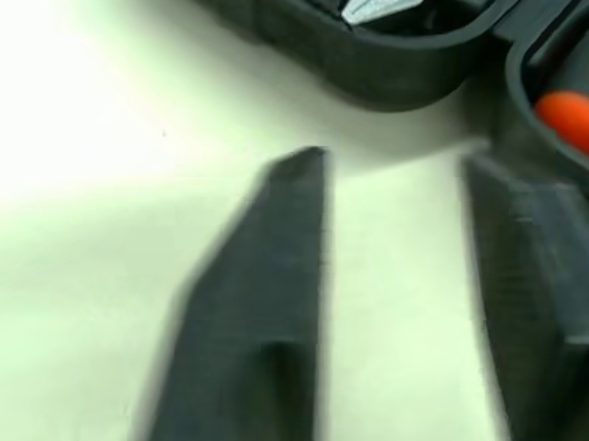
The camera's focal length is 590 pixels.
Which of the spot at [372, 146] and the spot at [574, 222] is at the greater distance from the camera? The spot at [372, 146].
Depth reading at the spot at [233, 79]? About 18.4 centimetres.
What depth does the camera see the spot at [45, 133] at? About 17.7 centimetres.
